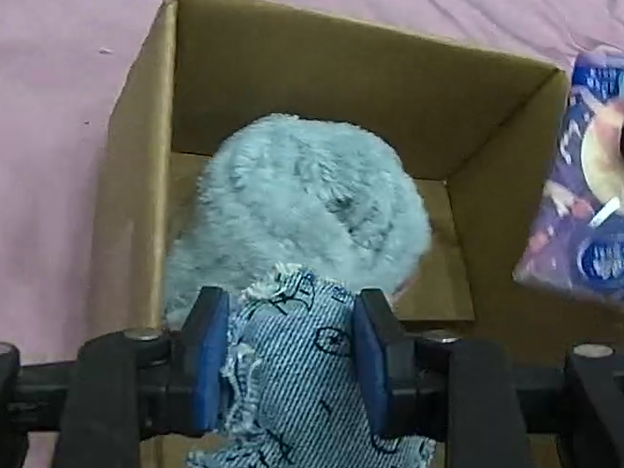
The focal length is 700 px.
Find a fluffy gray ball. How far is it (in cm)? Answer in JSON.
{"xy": [302, 198], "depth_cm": 22.0}
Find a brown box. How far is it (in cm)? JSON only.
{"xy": [152, 114], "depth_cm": 19.6}
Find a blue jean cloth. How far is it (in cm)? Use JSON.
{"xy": [302, 381], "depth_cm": 13.5}
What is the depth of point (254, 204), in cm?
21.4
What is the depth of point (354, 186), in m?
0.236
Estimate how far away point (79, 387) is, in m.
0.083
